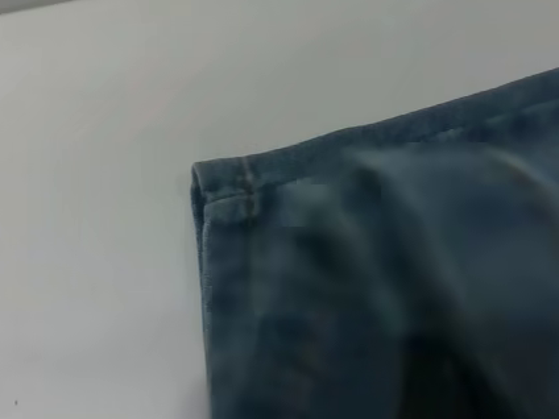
Do you have the stitched leg hem in sight? Answer yes or no.
yes
How far off is the point at (545, 196) from the point at (261, 368) (millimeters)? Leave out the unit.
115
